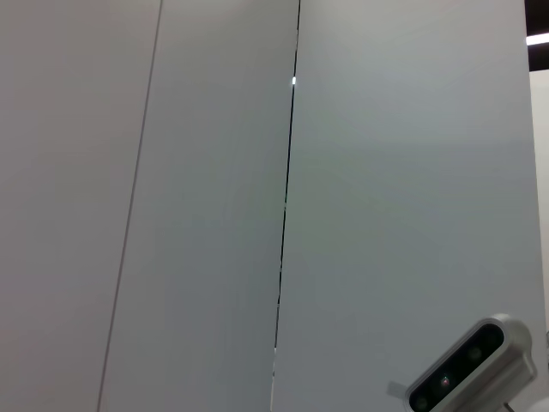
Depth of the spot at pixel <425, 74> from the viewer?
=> It's roughly 882 millimeters from the lens.
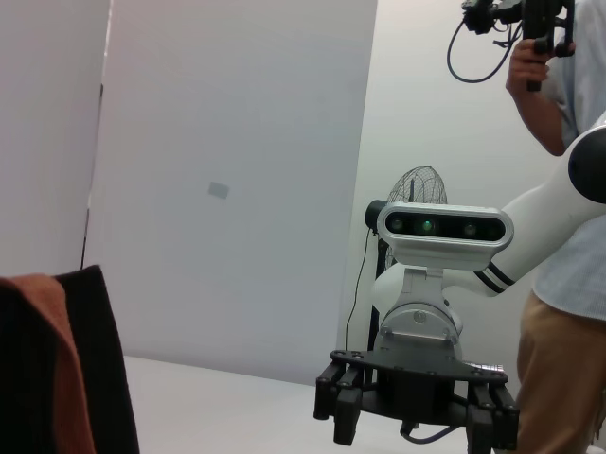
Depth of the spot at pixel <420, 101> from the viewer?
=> It's roughly 2085 millimeters from the lens.
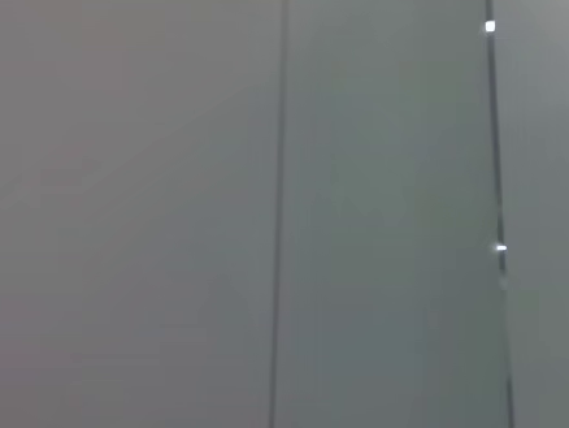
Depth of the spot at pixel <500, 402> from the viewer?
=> It's roughly 856 millimeters from the lens.
